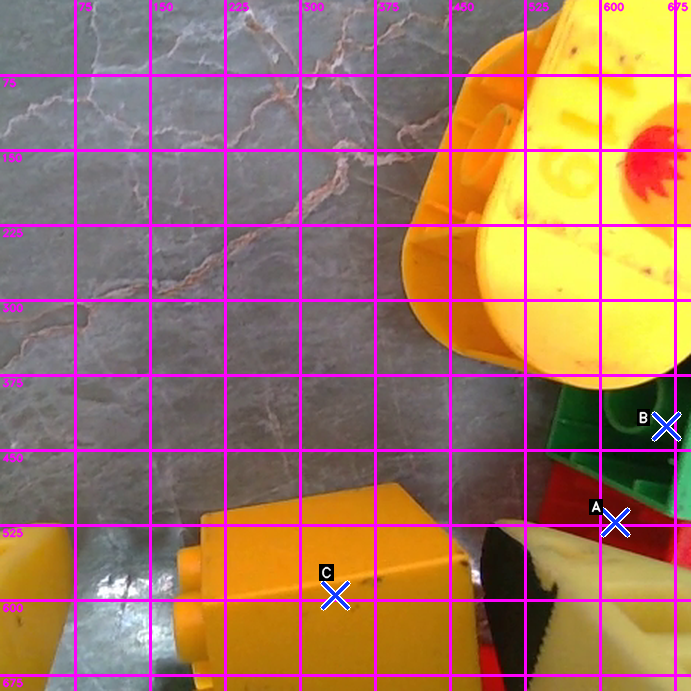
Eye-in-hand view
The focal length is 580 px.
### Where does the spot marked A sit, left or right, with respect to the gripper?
right

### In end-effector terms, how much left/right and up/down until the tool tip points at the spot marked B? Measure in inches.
2.5 inches to the right; 0.7 inches up

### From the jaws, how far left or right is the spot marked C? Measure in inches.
0.3 inches to the right

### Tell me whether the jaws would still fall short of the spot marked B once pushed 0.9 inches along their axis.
no

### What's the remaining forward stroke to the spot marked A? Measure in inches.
~0.2 inches

